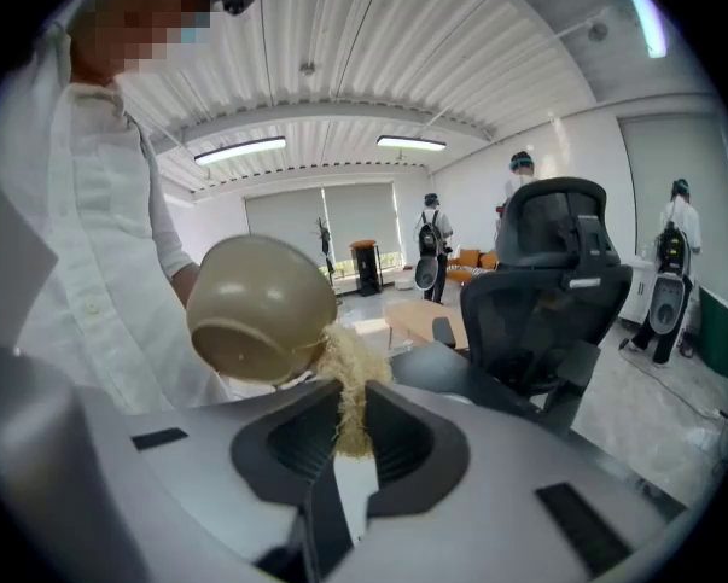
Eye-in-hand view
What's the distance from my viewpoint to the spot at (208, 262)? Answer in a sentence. The camera is 8 centimetres from the spot at (208, 262).
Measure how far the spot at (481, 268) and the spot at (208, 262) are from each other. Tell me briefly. About 360 centimetres apart.
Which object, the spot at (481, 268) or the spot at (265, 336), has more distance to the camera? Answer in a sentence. My answer is the spot at (481, 268).
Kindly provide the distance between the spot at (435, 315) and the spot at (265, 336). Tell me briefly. Close to 152 centimetres.
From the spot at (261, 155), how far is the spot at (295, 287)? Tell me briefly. roughly 344 centimetres
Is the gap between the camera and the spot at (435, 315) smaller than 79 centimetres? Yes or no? no
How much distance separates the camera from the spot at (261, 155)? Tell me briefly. Somewhere near 224 centimetres.
